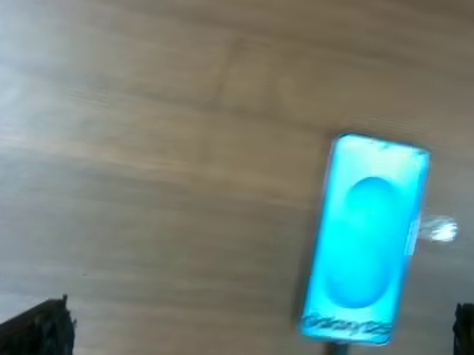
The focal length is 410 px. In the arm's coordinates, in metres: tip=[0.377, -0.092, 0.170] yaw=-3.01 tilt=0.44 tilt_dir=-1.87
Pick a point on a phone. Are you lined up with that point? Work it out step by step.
Phone: pixel (378, 167)
Going straight down, the gripper lands at: (217, 214)
Offset right in the picture ≈ 0.110 m
Offset up in the picture ≈ 0.032 m
Picture right, in the arm's axes = (cos(yaw), sin(yaw)) = (cos(-3.01), sin(-3.01)) = (-0.991, -0.131)
Picture up, in the arm's axes = (-sin(yaw), cos(yaw)) = (0.131, -0.991)
Move = offset right × picture right + offset up × picture up = 0.110 × (-0.991, -0.131) + 0.032 × (0.131, -0.991) = (-0.105, -0.046) m
Target = tip + move = (0.377, -0.092) + (-0.105, -0.046) = (0.272, -0.138) m
Distance to move = √((-0.105)² + (-0.046)²) = 0.115 m
Lined up (within 0.02 m)? 0.115 ≥ 0.02, so no
